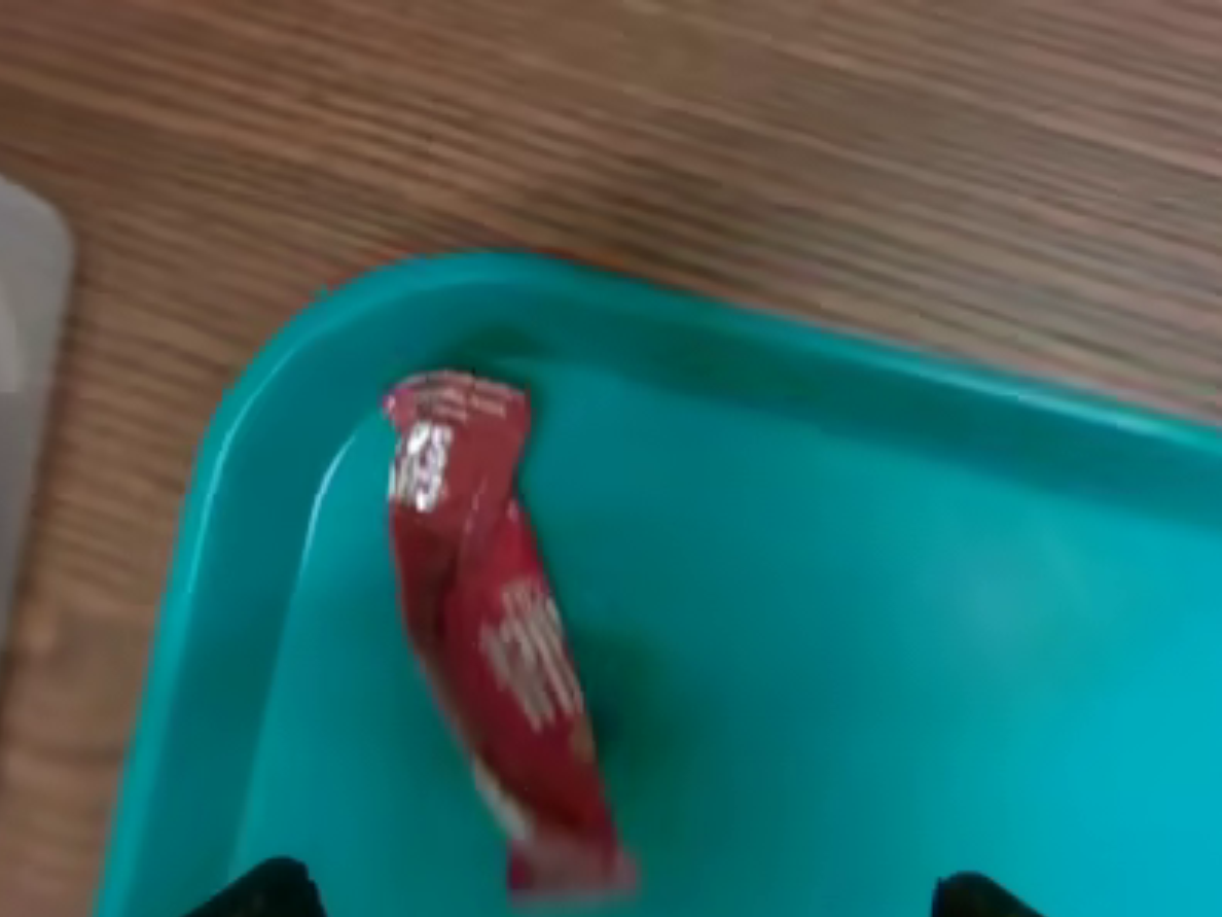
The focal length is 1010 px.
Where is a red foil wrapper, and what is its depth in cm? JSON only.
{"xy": [501, 631], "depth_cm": 15.8}
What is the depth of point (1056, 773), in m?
0.165
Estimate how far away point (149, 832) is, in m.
0.165
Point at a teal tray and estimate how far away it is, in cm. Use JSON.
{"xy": [1118, 680], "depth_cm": 16.3}
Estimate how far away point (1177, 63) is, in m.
0.159
